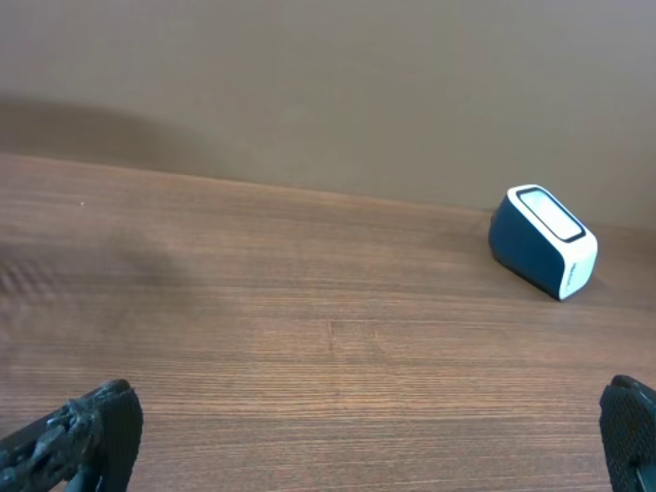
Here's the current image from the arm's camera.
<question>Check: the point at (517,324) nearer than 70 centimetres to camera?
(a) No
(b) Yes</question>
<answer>b</answer>
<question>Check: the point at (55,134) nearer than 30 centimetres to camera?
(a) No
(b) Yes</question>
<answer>a</answer>
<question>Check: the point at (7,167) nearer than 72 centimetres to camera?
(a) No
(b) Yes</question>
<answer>b</answer>
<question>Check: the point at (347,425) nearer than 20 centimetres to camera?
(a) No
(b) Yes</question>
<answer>a</answer>
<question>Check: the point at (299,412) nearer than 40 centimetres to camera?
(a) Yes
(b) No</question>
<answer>a</answer>
